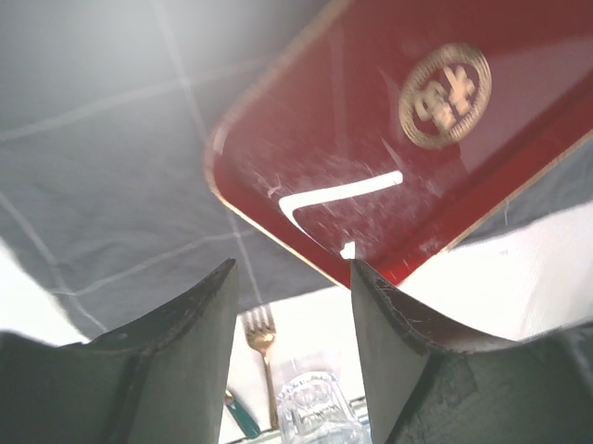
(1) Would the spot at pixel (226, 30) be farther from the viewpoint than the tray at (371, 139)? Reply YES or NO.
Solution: NO.
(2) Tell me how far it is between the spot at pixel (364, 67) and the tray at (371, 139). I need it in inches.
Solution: 1.6 inches
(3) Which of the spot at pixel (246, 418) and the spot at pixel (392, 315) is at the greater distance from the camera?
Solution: The spot at pixel (246, 418) is deeper.
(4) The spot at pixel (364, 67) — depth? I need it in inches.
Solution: I'd say 7.0 inches.
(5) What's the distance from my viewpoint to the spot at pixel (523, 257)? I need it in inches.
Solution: Around 12.8 inches.
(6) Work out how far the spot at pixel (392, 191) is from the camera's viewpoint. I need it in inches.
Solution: Maybe 9.0 inches.
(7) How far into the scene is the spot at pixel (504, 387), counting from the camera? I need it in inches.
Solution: About 1.8 inches from the camera.
